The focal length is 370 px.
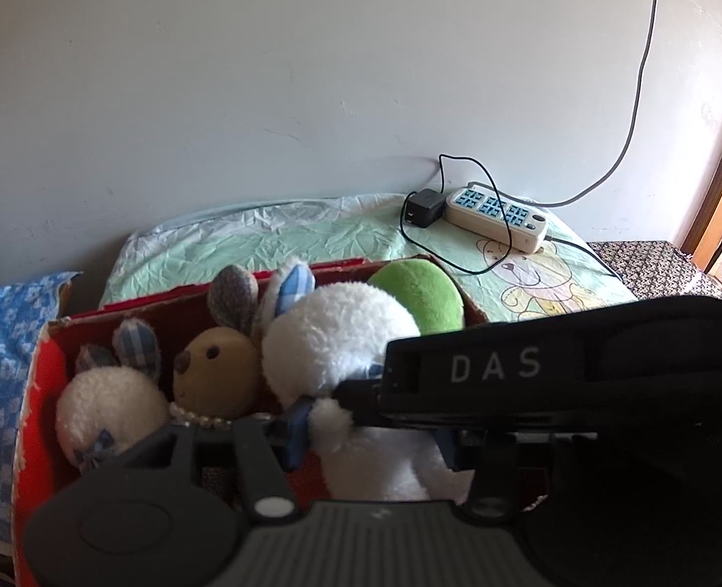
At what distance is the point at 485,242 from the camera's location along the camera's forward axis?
53.8cm

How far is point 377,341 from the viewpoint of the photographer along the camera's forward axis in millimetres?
146

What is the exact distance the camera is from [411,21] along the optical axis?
0.427 metres

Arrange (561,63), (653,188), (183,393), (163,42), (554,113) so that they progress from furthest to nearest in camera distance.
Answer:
(653,188)
(554,113)
(561,63)
(163,42)
(183,393)

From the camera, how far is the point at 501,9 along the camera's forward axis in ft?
1.405

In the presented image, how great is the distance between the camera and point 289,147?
516 mm

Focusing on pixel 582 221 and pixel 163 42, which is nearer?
pixel 163 42

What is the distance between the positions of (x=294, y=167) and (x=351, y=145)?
0.094 meters

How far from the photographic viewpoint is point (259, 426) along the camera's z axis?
0.097 meters

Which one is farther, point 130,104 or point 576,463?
point 130,104

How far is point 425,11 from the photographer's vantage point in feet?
1.377

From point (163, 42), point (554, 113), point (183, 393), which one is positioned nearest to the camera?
point (183, 393)

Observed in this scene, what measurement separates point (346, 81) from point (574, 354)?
1.725 ft

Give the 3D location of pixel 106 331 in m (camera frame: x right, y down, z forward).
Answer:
(-0.171, 0.023, 0.203)

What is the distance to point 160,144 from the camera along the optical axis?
448 mm

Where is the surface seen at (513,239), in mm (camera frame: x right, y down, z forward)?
(229, -84, 519)

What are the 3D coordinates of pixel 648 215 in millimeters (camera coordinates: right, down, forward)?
(858, -249, 841)

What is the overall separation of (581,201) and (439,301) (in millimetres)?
750

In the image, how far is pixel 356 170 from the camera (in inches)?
22.37

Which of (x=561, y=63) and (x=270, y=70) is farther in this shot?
(x=561, y=63)

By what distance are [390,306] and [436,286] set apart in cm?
6.4

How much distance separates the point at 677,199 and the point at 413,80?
0.998 metres

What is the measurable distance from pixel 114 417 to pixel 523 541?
0.190 metres
